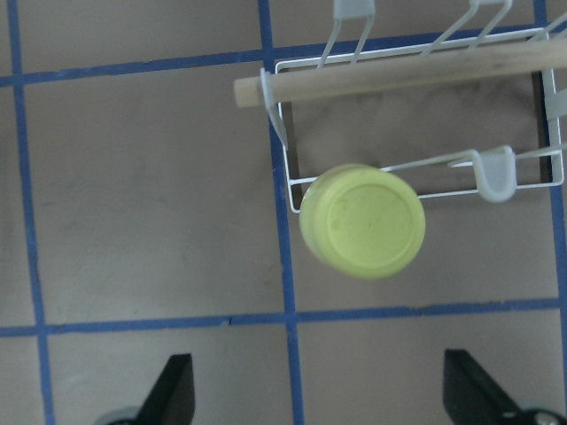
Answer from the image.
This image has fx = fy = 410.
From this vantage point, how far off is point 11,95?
Around 0.382 m

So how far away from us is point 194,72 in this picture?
Around 0.369 m

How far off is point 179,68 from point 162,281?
Around 0.194 m

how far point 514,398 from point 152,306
Around 0.332 m

